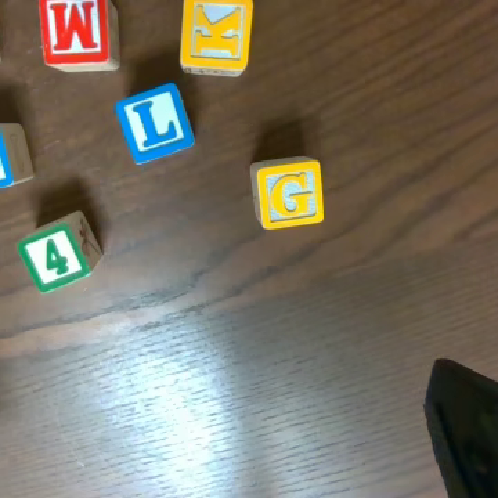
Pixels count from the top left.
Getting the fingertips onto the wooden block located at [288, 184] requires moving 4.9 cm to the right, 0.9 cm up and 13.6 cm forward.
